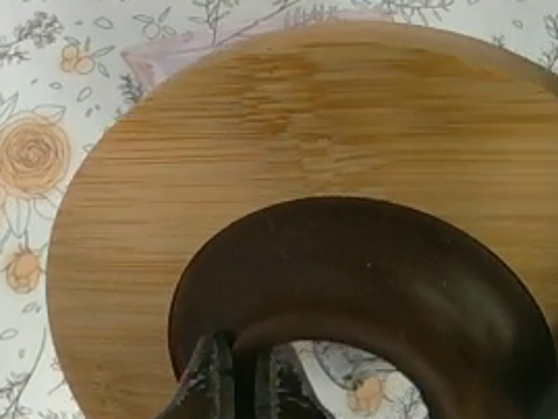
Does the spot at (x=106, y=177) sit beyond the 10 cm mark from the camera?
yes
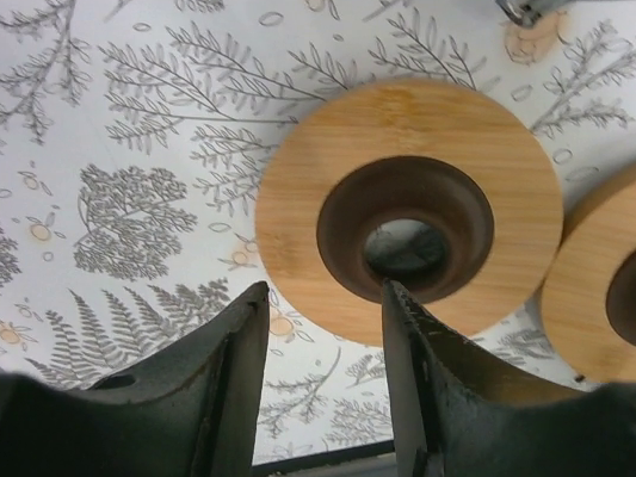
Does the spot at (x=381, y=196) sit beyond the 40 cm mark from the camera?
no
